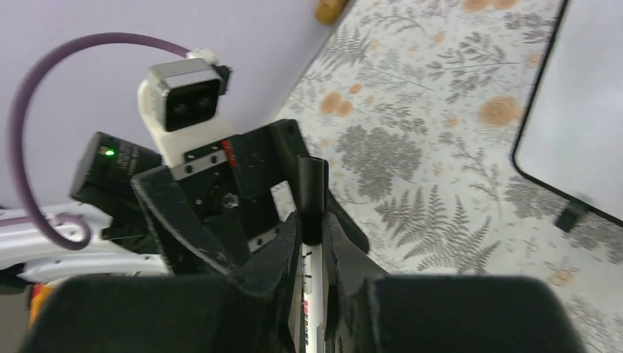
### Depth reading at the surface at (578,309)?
about 27.0 cm

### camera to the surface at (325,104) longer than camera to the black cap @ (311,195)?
yes

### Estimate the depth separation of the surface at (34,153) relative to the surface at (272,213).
about 29.6 cm

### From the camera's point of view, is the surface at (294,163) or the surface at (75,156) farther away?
the surface at (75,156)

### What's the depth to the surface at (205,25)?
about 59.3 cm

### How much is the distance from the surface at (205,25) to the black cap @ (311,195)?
about 58.1 cm

